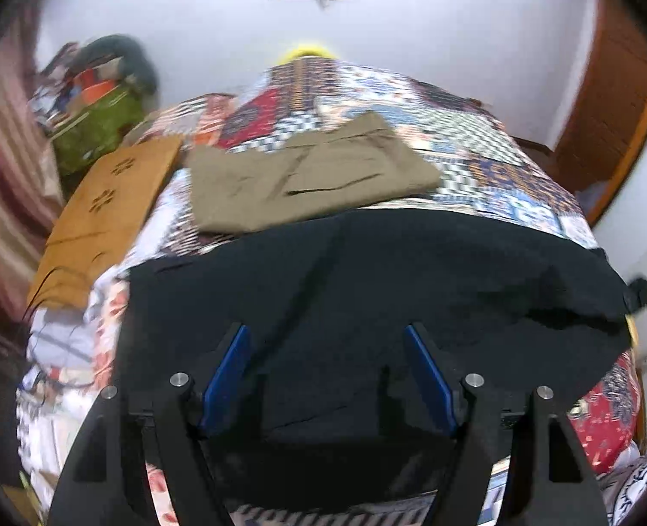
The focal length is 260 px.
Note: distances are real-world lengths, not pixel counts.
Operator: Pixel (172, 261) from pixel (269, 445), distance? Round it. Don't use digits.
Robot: nineteen centimetres
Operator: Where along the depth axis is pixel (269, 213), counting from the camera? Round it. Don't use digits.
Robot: thirty centimetres
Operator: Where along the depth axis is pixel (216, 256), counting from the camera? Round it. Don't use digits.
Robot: twenty-four centimetres
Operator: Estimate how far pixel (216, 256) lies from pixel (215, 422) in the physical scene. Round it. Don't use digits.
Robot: twenty centimetres
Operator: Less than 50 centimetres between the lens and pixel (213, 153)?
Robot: yep
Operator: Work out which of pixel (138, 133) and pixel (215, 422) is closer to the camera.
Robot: pixel (215, 422)
